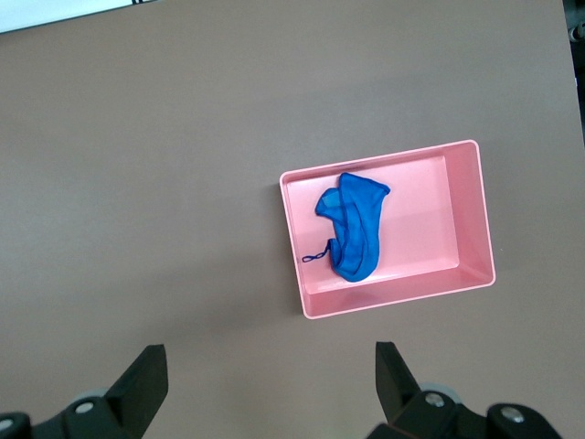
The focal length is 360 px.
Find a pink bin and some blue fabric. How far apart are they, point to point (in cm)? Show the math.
Pink bin: pixel (435, 246), depth ≈ 66.7 cm
Blue fabric: pixel (352, 205), depth ≈ 62.6 cm
Gap across the image ≈ 18.1 cm
Depth gap = 66.7 − 62.6 = 4.1 cm
Straight-line distance = √(gap across the image² + depth gap²) = √(18.1² + 4.1²) = 18.6 cm
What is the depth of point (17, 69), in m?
0.625
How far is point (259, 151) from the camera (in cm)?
64.7
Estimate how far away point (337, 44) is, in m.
0.634
